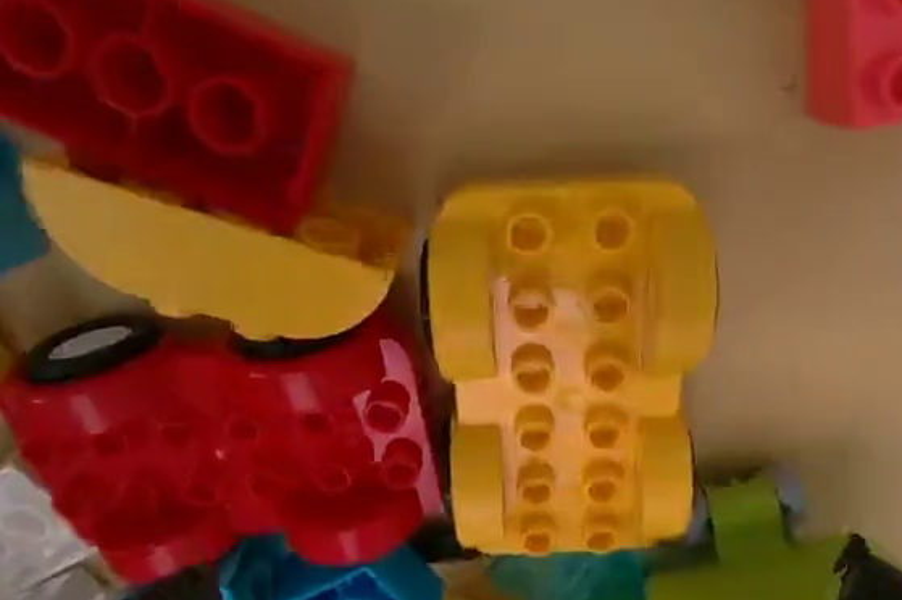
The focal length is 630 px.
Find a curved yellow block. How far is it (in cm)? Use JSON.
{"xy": [210, 258], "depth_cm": 11.7}
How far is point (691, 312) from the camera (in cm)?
12.9
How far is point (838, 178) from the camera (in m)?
0.144
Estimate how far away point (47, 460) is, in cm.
14.1
